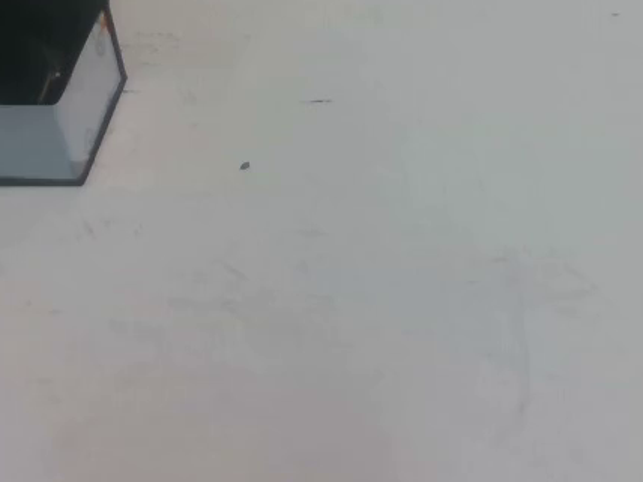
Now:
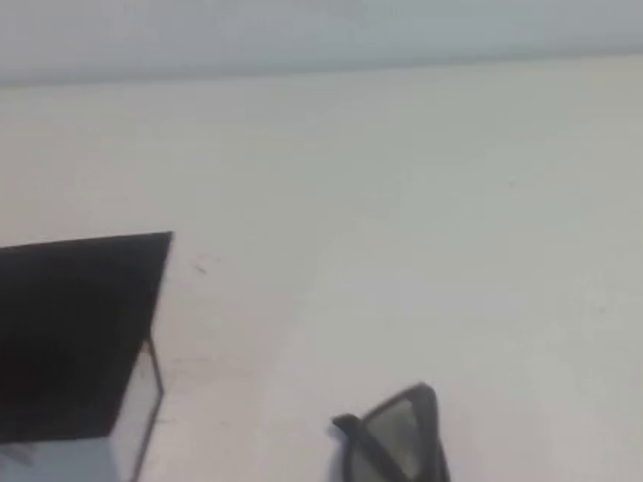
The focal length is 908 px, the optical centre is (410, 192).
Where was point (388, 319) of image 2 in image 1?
[381, 22]
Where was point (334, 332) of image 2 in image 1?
[319, 31]
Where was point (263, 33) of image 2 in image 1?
out of view
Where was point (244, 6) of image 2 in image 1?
out of view
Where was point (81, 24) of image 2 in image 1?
out of view
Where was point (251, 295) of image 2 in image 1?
out of view
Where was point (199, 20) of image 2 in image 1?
out of view
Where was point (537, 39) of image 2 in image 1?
out of view
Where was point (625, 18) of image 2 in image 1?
out of view
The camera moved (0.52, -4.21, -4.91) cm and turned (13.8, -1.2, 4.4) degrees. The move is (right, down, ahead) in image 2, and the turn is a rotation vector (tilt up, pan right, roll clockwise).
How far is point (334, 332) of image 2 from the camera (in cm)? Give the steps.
Same point in image 1: (319, 31)
Lens distortion: small
With the camera's turn undone = (319, 31) rotated by (-13.8, 1.2, -4.4) degrees = (336, 258)
Shift in y = 258 - 332 = -74 px
Pixels from centre = 258 - 192 = 66 px
Depth = (focal length * move down - pixels from centre * move ahead) / shift = (908 * (-4.21) - 66 * (-4.91)) / (-74) = (-3822.68 - (-324.06)) / (-74) = -3498.62 / (-74) = 47.3 cm
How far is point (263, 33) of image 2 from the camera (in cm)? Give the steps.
Same point in image 1: out of view, so can't triangulate
Depth by eye: about 76.8 cm
